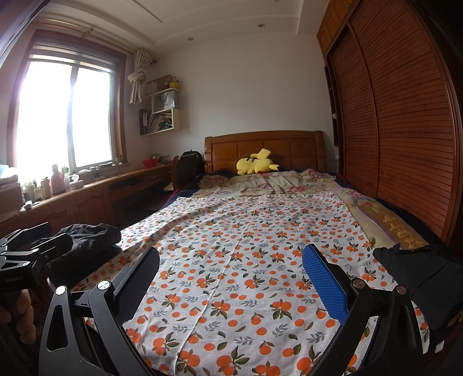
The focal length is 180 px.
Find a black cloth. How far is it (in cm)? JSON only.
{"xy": [92, 240], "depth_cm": 49.5}
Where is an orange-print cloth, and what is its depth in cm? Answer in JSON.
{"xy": [232, 302], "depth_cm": 36.9}
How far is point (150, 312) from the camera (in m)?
0.33
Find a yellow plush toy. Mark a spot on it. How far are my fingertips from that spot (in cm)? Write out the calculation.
Where the fingertips would meet: at (233, 245), depth ≈ 12.9 cm
Yellow plush toy: at (259, 163), depth ≈ 186.6 cm
Forward = object depth - fingertip depth = 186.6 - 12.9 = 173.7 cm
Right of the fingertips ≈ 29.4 cm
Down from the fingertips ≈ -38.9 cm
Straight-line distance = √(forward² + right² + down²) = √(173.7² + 29.4² + (-38.9)²) = 180.4 cm
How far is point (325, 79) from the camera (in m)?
1.67
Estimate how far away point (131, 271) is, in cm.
7.6
